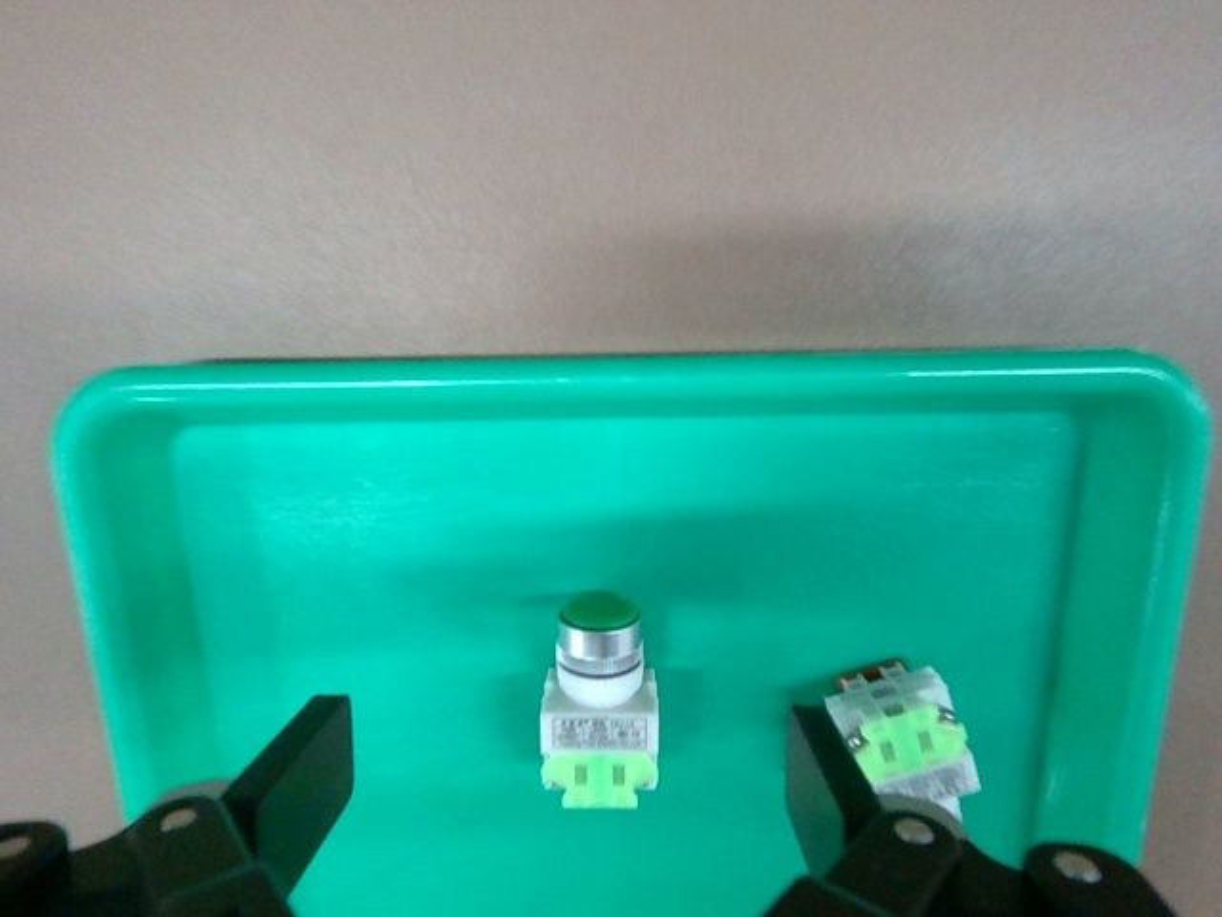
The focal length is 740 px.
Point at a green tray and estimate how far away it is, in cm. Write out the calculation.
Position in the image: (375, 533)
Edges: (91, 644), (1177, 630)
Apparent size = sqrt((1177 - 91)^2 + (644 - 630)^2) = 1086 px
Actual size ≈ 33.3 cm
Distance from the camera = focal length * actual size / apparent size = 740 * 33.3 / 1086 = 22.7 cm
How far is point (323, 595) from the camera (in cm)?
24.8
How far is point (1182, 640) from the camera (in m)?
0.256
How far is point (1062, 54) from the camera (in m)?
0.211
